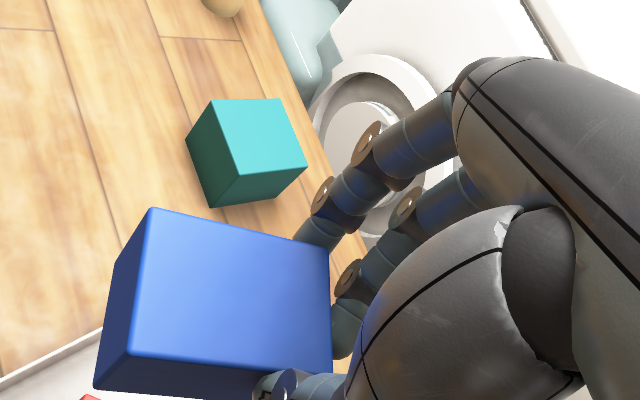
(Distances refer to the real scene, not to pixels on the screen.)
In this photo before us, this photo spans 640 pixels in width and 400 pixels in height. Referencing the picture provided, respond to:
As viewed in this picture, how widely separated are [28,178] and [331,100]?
100.5cm

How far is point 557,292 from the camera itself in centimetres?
8.0

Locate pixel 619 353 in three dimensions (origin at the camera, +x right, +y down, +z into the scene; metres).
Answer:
(0.036, 0.019, 0.068)

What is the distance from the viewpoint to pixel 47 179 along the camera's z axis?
1.738ft

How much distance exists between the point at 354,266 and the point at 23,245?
1.297 ft

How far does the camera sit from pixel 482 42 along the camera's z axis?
3.697 feet

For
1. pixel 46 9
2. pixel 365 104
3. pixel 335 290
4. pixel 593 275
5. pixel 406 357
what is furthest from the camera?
pixel 365 104

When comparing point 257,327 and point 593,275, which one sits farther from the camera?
point 257,327

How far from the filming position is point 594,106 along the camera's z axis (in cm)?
9.5

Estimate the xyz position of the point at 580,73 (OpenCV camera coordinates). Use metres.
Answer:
(0.052, -0.025, 0.111)

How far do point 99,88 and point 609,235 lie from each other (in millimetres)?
613

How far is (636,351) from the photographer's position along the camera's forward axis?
0.065m

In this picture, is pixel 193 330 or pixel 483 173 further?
pixel 193 330

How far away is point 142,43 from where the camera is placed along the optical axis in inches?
26.17

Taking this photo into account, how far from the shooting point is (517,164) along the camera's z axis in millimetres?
100

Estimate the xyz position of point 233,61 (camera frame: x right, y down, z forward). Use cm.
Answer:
(-11.4, -18.3, 73.2)

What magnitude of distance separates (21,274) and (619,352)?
20.05 inches

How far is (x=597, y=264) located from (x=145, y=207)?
0.542 meters

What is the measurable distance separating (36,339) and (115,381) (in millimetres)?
333

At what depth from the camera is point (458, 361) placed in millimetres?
89

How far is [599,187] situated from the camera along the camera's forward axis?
80mm

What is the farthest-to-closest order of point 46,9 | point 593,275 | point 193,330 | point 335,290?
point 46,9, point 335,290, point 193,330, point 593,275
